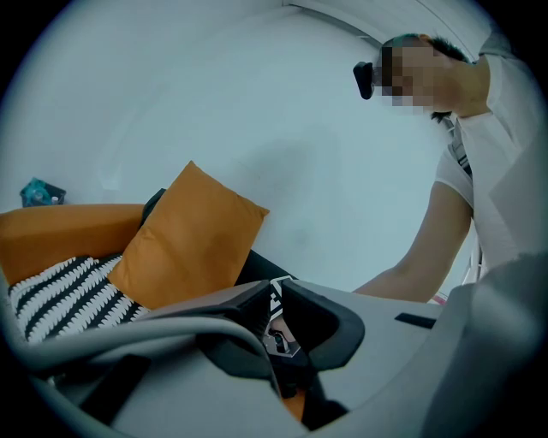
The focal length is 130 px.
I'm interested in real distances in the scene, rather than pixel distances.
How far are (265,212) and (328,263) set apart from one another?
1.262ft

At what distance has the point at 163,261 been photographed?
0.955 ft

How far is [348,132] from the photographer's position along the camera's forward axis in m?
0.537

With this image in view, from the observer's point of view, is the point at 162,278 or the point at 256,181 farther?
the point at 256,181

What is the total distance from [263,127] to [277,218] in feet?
1.357

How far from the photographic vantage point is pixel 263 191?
53.5cm

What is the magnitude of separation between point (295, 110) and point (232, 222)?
0.591m

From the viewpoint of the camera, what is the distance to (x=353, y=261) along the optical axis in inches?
23.16

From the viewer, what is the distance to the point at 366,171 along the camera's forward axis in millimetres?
562

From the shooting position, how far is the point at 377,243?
595 mm

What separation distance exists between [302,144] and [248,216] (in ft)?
1.310

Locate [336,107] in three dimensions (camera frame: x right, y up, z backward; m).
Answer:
(0.332, 0.586, -0.523)

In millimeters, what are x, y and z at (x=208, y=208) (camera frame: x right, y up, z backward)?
(-216, 30, -397)

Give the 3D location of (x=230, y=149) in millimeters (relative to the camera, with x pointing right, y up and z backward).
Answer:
(-189, 296, -508)

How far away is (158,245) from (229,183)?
349mm

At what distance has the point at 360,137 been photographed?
0.544 m

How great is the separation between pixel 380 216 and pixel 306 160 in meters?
0.501

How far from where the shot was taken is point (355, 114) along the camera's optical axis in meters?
0.531

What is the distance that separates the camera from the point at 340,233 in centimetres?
57.4

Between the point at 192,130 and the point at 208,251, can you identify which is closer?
the point at 208,251

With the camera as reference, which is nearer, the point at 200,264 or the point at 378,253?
the point at 200,264
